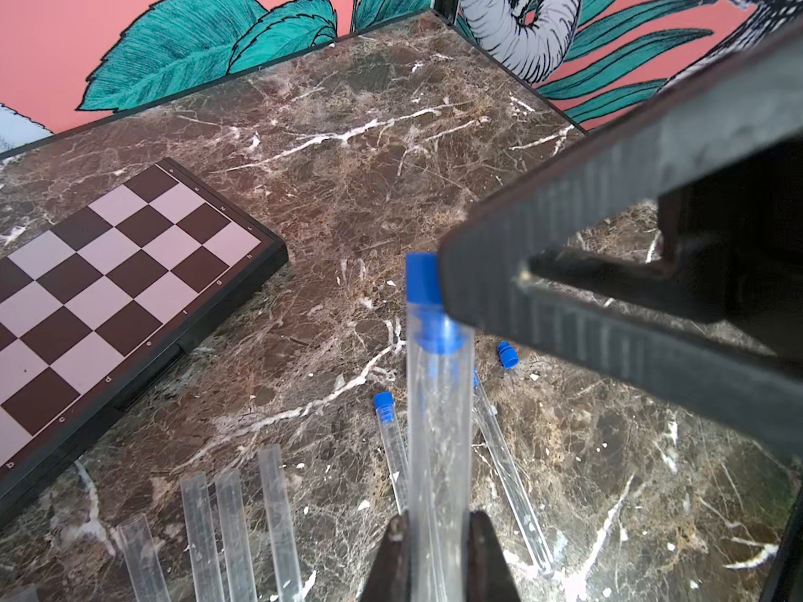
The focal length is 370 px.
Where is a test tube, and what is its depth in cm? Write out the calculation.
Pixel: (437, 340)
Endpoints: (408, 457), (470, 456)
Size in the image = sqrt((470 - 408)^2 + (457 - 456)^2) = 62 px
Physical size: about 1.4 cm
Depth = focal length * physical size / size in the image = 370 * 1.4 / 62 = 8.4 cm
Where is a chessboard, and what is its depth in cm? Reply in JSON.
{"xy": [38, 349], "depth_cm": 25.6}
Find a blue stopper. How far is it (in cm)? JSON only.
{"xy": [503, 359], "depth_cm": 33.5}
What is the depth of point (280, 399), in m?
0.297
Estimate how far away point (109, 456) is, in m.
0.261
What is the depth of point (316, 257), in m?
0.359
